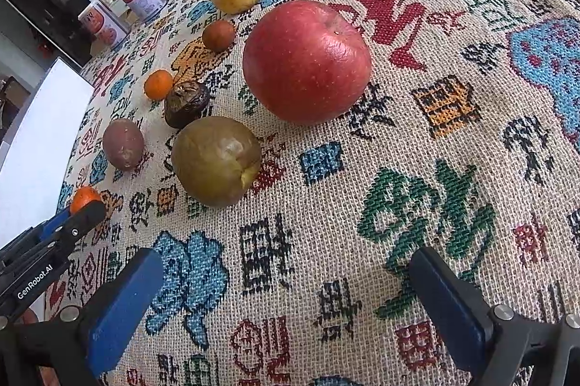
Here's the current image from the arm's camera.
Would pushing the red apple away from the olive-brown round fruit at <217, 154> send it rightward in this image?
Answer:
yes
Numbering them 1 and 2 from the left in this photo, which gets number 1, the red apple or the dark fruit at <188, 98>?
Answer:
the dark fruit
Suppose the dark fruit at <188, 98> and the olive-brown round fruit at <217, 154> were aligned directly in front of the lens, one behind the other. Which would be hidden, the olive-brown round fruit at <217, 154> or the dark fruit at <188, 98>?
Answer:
the dark fruit
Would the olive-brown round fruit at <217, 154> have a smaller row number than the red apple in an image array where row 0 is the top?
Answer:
no
